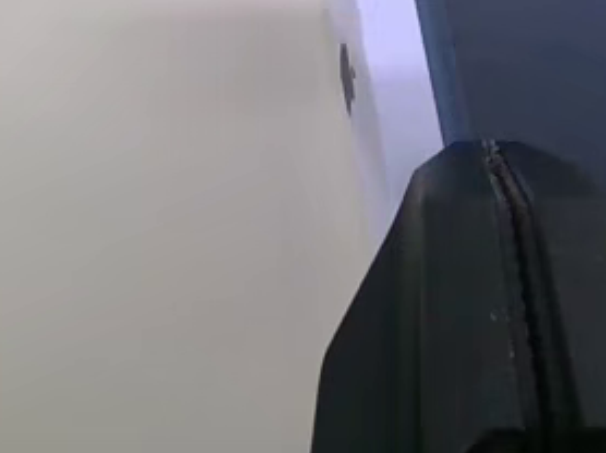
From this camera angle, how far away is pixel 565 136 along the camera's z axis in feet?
0.33

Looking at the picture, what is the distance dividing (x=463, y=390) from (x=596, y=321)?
1.2 cm

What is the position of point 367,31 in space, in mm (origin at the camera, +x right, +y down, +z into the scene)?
(8, -24, 105)

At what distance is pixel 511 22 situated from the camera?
0.339ft

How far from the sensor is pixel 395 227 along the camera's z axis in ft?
0.25

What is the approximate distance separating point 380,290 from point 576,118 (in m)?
0.04

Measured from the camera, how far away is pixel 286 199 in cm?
12.4

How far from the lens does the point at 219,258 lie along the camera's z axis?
0.413 feet

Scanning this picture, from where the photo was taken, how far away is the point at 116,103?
13.3cm

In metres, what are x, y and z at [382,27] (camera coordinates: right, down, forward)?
(0.010, -0.025, 0.105)

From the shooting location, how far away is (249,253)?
0.409 feet

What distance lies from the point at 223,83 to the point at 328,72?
16mm

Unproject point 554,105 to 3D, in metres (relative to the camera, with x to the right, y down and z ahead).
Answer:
(0.031, -0.015, 0.102)

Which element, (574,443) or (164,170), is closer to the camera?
(574,443)

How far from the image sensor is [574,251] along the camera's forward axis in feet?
0.23

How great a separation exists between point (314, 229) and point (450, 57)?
0.03 metres

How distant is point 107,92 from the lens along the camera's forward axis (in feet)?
0.44

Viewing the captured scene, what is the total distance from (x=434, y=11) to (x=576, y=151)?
25 mm

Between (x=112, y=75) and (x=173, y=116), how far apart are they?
12 millimetres
